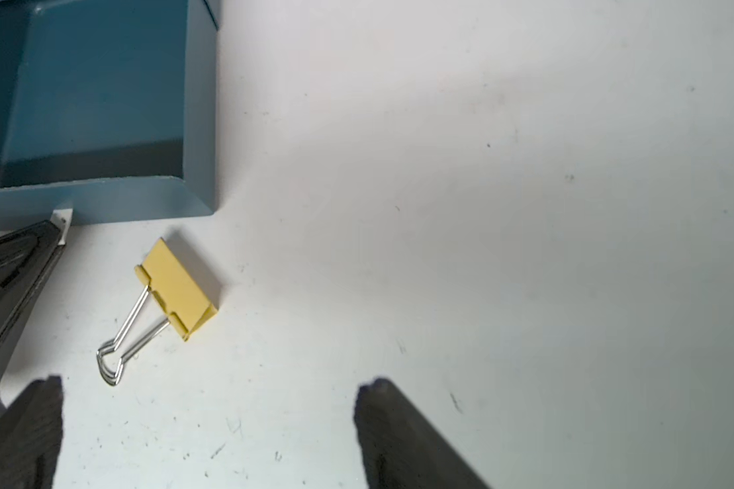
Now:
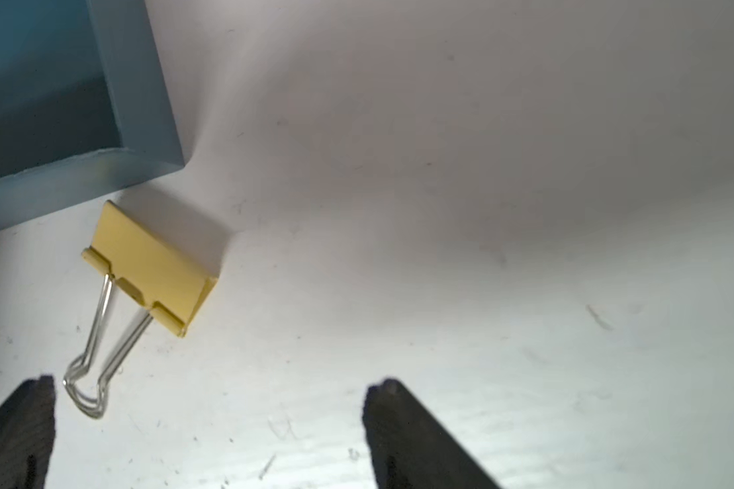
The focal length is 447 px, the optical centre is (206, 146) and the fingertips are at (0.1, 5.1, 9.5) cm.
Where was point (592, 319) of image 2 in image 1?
[452, 402]
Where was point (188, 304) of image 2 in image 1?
[194, 318]
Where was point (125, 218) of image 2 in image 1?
[168, 251]
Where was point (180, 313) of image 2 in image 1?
[187, 323]
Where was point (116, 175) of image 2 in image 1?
[172, 201]
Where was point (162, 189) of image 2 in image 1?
[196, 241]
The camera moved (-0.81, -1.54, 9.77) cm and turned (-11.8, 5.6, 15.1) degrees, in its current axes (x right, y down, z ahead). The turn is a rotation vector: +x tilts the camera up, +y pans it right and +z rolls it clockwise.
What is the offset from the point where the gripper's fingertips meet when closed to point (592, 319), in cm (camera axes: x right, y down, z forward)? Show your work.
Same point in image 1: (452, 402)
Lens distortion: small
With the camera's turn undone = (452, 402) rotated by (11.8, -5.6, -15.1) degrees = (422, 226)
Shift in x = 422 − 592 = -170 px
Pixels from centre = 422 − 206 = 216 px
Depth = (focal length × move right − pixels from centre × move ahead) / shift = (447 × (-0.81) − 216 × 9.77) / (-170) = (-362.07 − 2110.32) / (-170) = -2472.39 / (-170) = 14.5 cm
Right of the camera ≈ 12.6 cm
Down from the camera ≈ 5.3 cm
From the fingertips = (right, down, depth) − fingertips = (12.6, 5.3, 14.5) − (0.1, 5.1, 9.5) = (12.5, 0.2, 5.0) cm
Between the fingers? no
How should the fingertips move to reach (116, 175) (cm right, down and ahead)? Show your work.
Same point in image 1: (172, 201)
Lens distortion: small, but non-square pixels can throw off triangulation
Depth by eye ≈ 16.1 cm
Right of the camera = (x − centre x) × depth / focal length = (116 − 206) × 16.1 / 447 = -3.2 cm
Down from the camera = (y − centre y) × depth / focal length = (175 − 146) × 16.1 / 447 = 1.0 cm
From the fingertips = (right, down, depth) − fingertips = (-3.2, 1.0, 16.1) − (0.1, 5.1, 9.5) = (-3.3, -4.1, 6.6) cm
Between the fingers? no
